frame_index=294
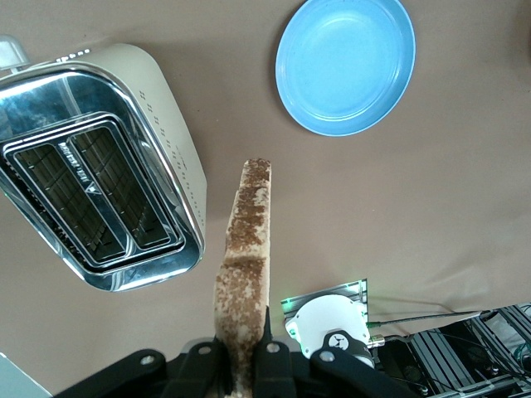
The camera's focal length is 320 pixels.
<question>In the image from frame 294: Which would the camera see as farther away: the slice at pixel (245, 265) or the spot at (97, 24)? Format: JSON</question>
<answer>{"value": "spot at (97, 24)"}</answer>
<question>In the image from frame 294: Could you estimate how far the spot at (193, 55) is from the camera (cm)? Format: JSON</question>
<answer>{"value_cm": 42.4}</answer>
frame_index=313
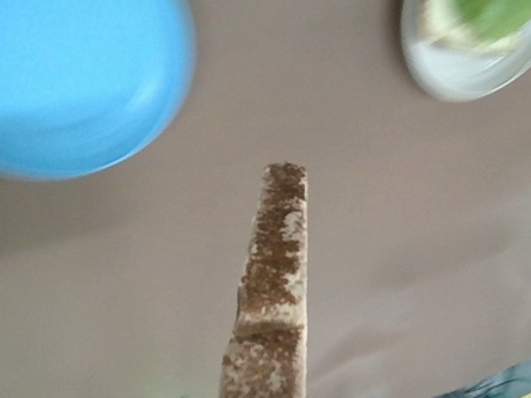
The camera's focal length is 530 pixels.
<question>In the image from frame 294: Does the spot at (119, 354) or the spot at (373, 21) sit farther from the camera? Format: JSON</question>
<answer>{"value": "spot at (119, 354)"}</answer>
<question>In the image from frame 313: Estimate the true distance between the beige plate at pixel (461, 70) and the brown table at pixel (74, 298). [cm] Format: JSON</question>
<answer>{"value_cm": 46.0}</answer>
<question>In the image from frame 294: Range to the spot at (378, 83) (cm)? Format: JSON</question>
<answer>{"value_cm": 47.3}</answer>
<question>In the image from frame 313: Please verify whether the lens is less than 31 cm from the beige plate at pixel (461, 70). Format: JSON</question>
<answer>{"value": false}</answer>
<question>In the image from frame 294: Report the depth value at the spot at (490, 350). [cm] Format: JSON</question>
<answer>{"value_cm": 145.4}</answer>
